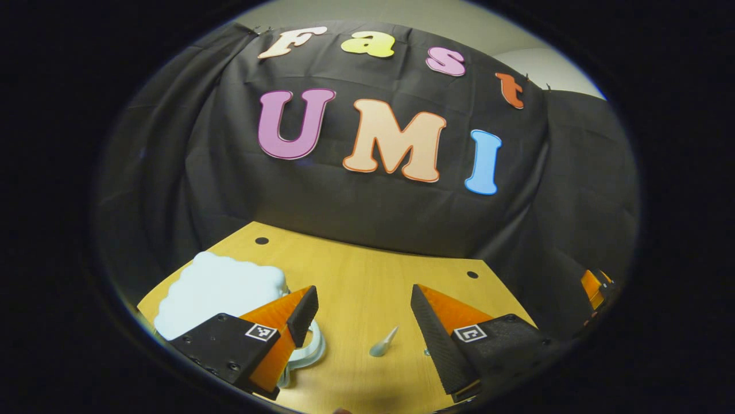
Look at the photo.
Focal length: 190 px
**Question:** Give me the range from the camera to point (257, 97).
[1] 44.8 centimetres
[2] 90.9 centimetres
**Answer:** 1

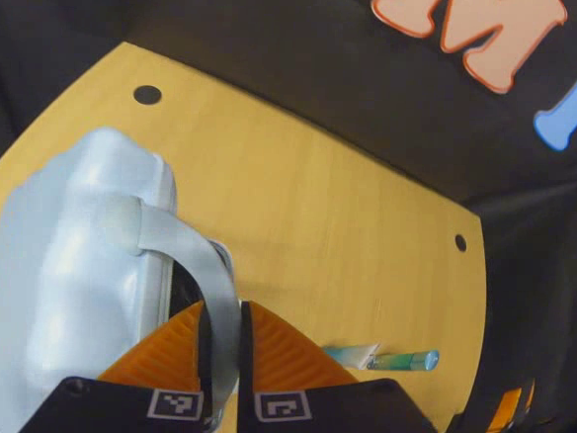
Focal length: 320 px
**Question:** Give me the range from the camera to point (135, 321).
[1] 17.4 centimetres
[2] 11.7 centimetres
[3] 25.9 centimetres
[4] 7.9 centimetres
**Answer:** 2

